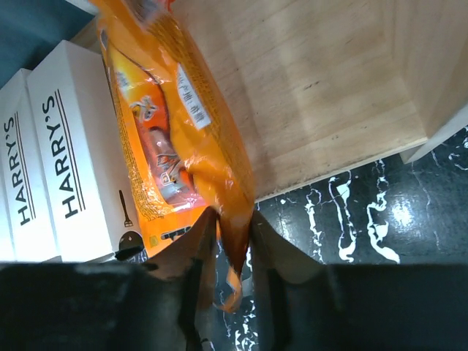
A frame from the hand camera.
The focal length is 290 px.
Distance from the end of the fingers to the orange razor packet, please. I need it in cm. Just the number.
3.8
